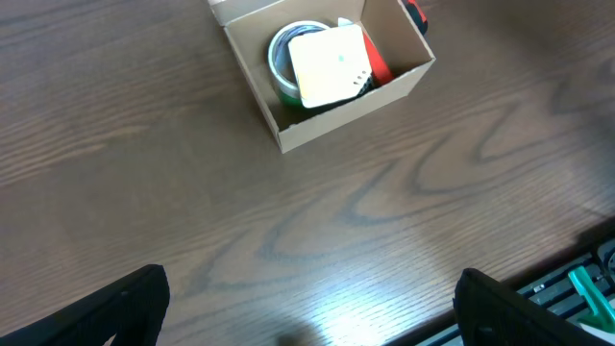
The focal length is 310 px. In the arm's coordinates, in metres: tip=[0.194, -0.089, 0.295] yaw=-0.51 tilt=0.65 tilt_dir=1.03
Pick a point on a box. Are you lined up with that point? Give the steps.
Box: at (251, 18)
Going straight down, the gripper lands at: (301, 245)
Gap right in the picture ≈ -0.060 m
Gap up in the picture ≈ 0.249 m
Picture right, in the arm's axes = (cos(yaw), sin(yaw)) = (cos(-0.51), sin(-0.51)) = (0.873, -0.488)
Picture up, in the arm's axes = (-sin(yaw), cos(yaw)) = (0.488, 0.873)
Move = gap right · picture right + gap up · picture up = -0.060 · (0.873, -0.488) + 0.249 · (0.488, 0.873) = (0.069, 0.247) m
Target = tip + move = (0.194, -0.089) + (0.069, 0.247) = (0.263, 0.158) m
Distance to move = √(0.069² + 0.247²) = 0.256 m
Lined up (within 0.02 m)? 0.256 ≥ 0.02, so no
